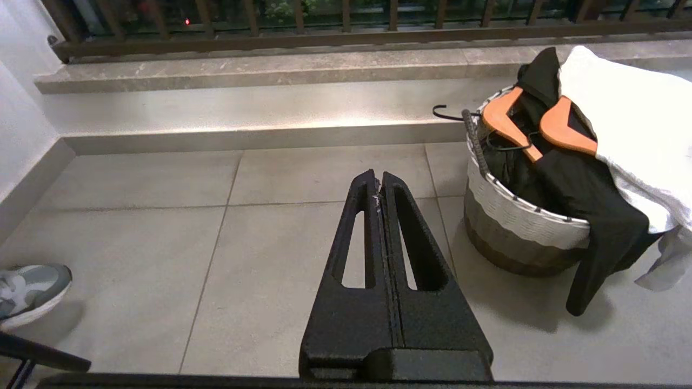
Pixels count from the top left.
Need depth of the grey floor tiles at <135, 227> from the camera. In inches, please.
37.4 in
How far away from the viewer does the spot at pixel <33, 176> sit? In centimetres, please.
102.1 cm
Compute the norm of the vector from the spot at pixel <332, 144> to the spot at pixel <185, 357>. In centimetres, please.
71.0 cm
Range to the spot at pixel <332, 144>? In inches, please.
44.5 in
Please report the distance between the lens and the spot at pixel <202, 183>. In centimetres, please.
105.2 cm
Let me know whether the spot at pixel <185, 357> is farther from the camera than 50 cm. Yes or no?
Yes
